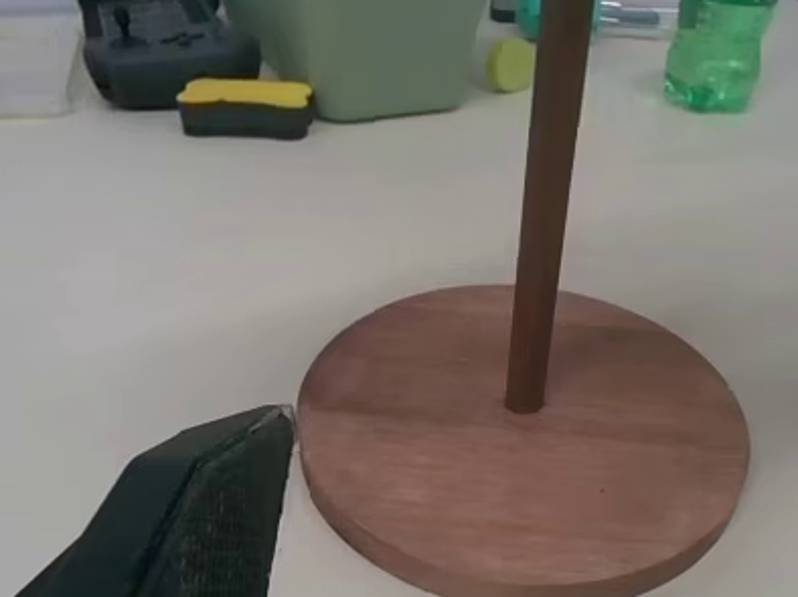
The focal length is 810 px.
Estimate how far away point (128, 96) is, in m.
0.454
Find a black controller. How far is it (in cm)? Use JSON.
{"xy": [161, 31], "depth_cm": 47.6}
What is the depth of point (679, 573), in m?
0.213
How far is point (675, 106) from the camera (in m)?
0.537
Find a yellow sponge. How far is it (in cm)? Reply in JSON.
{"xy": [248, 106], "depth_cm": 43.3}
